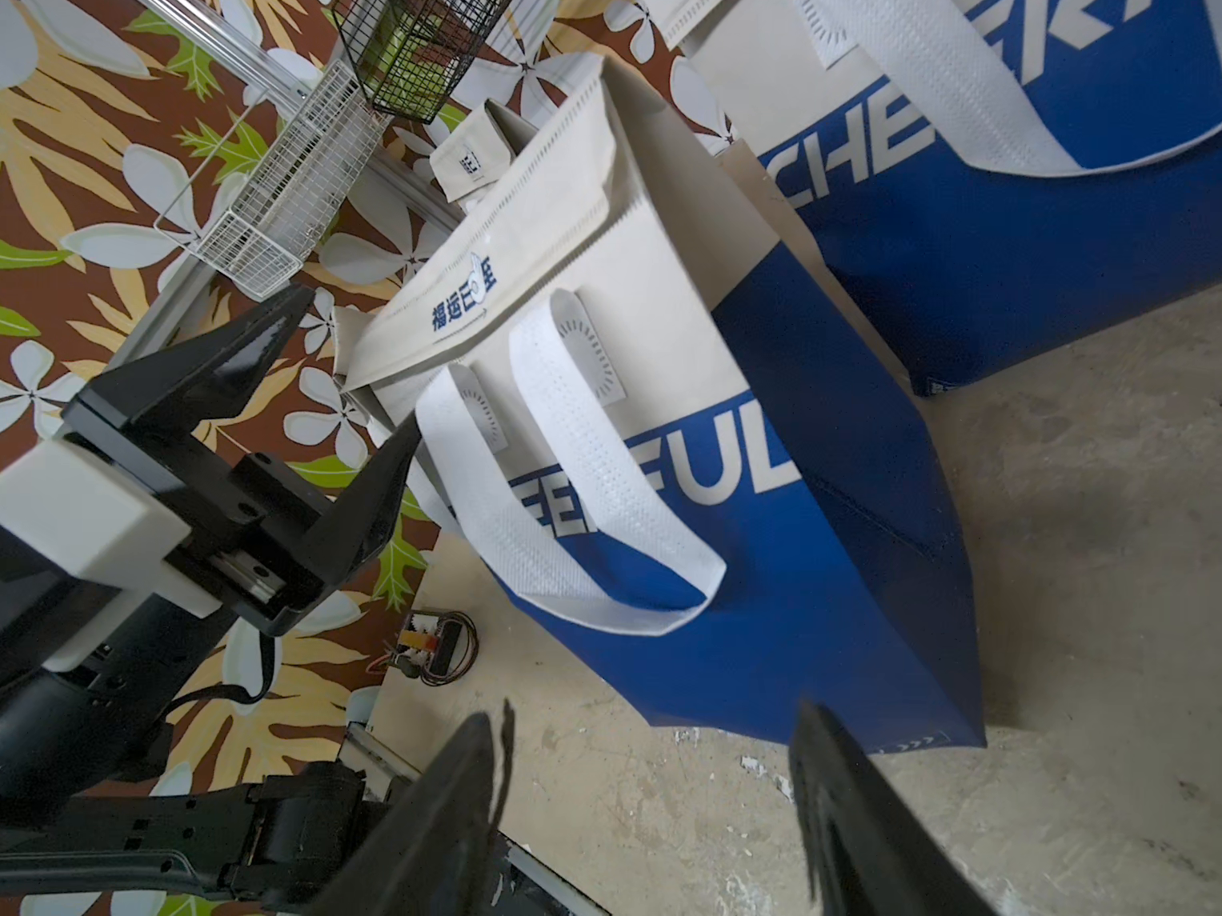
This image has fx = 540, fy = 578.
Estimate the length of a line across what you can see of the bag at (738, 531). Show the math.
Physical size ≈ 24.5 cm
Edges: (477, 210), (914, 747)
Size in the image = √((914 − 477)² + (747 − 210)²) = 692 px
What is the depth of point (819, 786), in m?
0.08
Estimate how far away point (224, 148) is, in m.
0.73
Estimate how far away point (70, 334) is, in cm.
60.3
